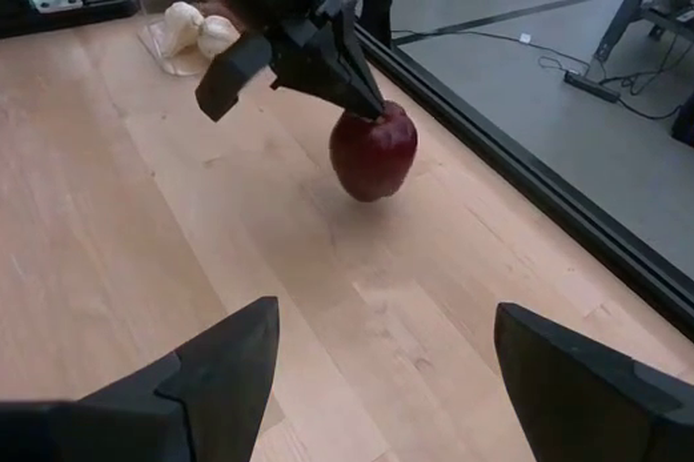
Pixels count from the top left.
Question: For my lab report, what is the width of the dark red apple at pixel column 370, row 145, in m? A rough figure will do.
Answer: Approx. 0.07 m

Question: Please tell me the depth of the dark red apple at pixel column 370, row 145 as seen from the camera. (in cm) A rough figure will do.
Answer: Approx. 34 cm

